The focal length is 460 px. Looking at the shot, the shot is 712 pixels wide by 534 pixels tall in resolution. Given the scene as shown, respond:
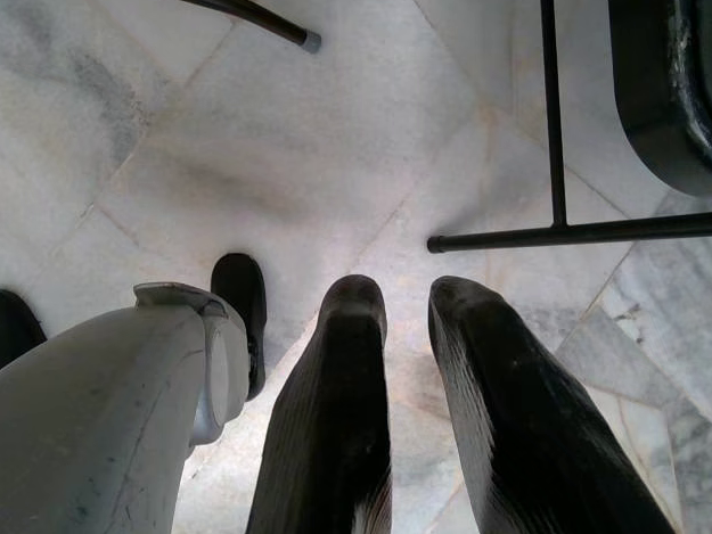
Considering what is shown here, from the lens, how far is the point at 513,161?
0.65m

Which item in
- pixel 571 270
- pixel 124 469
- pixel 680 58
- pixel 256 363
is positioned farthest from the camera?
pixel 571 270

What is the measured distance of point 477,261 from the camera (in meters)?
0.65

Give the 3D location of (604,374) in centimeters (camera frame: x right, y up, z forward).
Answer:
(37.4, -16.1, 68.9)

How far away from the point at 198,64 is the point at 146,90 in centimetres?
7.5

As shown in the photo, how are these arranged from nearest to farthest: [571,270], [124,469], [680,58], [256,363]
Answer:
[124,469], [680,58], [256,363], [571,270]

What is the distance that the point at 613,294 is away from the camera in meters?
0.69

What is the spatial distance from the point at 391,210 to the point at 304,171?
0.13m

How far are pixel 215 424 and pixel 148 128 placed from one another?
46.5cm

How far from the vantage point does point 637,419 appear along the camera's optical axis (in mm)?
700

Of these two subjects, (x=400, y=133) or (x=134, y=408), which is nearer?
(x=134, y=408)

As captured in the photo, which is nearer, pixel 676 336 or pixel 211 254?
pixel 211 254

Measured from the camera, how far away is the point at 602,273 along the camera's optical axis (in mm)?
681

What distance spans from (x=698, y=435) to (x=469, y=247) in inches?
19.94

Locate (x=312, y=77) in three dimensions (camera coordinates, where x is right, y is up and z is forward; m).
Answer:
(-0.057, 0.251, 0.603)

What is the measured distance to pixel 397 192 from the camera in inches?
24.93

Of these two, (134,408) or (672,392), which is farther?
(672,392)

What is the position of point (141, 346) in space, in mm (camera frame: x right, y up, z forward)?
(-85, -32, 182)

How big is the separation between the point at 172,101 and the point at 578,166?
22.43 inches

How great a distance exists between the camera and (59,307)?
0.60 metres

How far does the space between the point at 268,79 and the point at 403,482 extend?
23.05 inches

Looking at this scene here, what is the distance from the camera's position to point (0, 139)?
22.51 inches

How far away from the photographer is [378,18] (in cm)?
60.6
